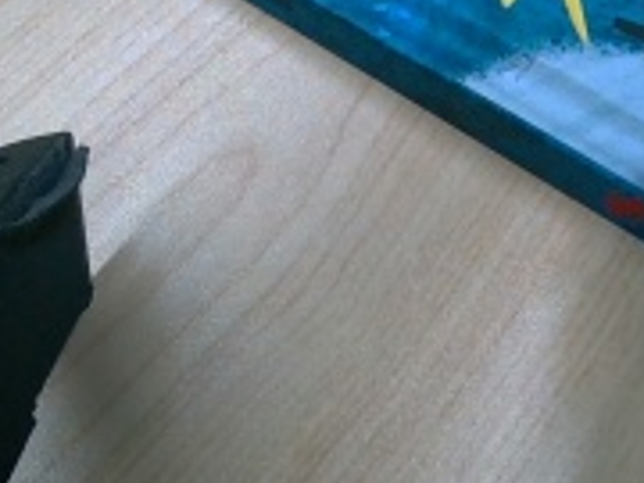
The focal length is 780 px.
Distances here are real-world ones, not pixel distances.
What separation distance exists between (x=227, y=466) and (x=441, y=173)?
1.93 inches

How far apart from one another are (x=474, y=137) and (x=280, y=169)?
29 mm

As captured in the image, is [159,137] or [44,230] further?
[159,137]

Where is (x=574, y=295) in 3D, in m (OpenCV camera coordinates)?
(0.033, 0.007, 0.104)

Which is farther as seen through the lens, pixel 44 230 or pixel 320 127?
pixel 320 127

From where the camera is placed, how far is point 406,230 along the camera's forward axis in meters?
0.107

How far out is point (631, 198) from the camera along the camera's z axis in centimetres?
10.5

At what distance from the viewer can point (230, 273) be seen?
0.104 meters

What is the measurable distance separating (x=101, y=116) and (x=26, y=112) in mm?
11

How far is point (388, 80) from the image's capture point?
117mm

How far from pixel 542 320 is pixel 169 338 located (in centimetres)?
4.9

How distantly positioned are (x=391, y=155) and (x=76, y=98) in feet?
0.156

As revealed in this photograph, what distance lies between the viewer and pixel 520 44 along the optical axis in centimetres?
11.6

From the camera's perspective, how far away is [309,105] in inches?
4.50

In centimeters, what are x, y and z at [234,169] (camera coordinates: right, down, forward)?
(-1.2, -1.0, 11.0)

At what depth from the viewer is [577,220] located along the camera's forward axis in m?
0.108

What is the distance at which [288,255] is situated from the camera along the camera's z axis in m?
0.106

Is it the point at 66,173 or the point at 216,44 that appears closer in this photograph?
the point at 66,173

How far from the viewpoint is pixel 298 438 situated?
97 millimetres

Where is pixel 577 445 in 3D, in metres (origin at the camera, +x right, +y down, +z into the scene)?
(0.031, 0.025, 0.096)
